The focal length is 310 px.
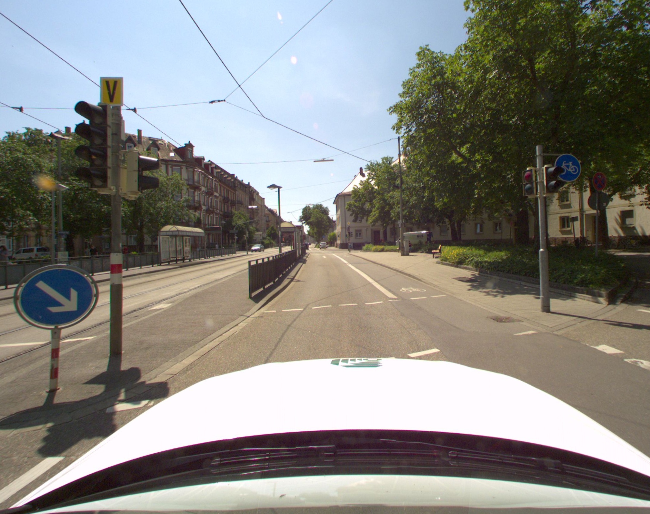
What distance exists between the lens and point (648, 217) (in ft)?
83.4

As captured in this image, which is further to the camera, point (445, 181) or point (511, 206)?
point (445, 181)

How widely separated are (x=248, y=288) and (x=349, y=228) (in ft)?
150

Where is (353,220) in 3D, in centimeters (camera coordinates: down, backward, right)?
(-622, -5282, 504)

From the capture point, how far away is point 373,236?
58.1 m

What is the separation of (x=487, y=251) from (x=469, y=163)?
6973 millimetres

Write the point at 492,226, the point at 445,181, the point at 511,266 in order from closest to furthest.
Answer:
the point at 511,266, the point at 445,181, the point at 492,226

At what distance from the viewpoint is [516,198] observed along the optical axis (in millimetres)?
10878

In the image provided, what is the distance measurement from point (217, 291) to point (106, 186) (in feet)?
91.3

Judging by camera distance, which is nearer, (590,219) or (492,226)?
(590,219)

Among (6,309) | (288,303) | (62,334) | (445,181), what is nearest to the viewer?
(62,334)

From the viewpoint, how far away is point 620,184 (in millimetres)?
21708

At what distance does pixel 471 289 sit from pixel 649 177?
22.4 m

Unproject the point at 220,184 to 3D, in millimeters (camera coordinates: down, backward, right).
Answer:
(-16302, -72393, -23465)

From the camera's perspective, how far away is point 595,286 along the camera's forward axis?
7215mm

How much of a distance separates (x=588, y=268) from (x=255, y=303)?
9.25 meters

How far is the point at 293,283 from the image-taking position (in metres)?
12.0

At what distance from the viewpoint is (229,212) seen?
240 feet

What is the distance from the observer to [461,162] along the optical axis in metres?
11.7

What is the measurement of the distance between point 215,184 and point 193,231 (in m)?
46.4

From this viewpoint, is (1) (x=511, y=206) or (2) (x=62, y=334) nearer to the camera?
(2) (x=62, y=334)

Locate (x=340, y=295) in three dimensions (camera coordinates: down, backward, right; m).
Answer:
(1.10, -9.14, 0.49)

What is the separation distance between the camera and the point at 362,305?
776 cm
